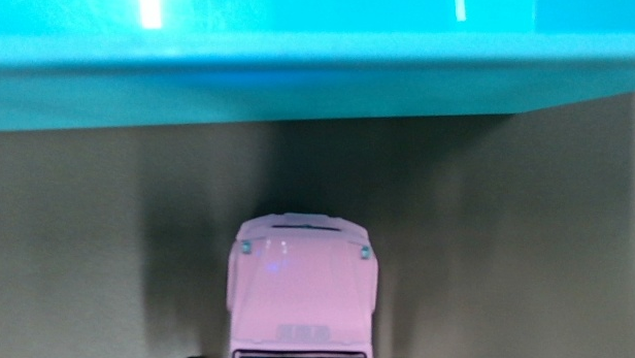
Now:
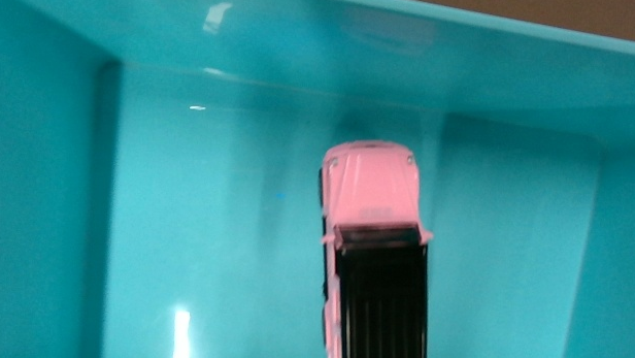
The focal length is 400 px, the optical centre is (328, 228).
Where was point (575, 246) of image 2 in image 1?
out of view
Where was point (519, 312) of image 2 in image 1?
out of view
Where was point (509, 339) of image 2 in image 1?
out of view
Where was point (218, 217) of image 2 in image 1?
out of view
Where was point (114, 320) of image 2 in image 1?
out of view
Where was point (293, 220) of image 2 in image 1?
out of view
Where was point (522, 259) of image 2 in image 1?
out of view
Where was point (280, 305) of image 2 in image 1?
out of view
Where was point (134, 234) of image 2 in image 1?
out of view
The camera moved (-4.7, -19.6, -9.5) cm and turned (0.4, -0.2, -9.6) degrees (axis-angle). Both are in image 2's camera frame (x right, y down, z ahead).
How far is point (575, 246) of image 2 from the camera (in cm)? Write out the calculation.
Match in image 1: out of view, so can't triangulate
Depth ≈ 24.7 cm
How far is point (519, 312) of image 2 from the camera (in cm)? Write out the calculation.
Match in image 1: out of view, so can't triangulate
Depth ≈ 24.8 cm
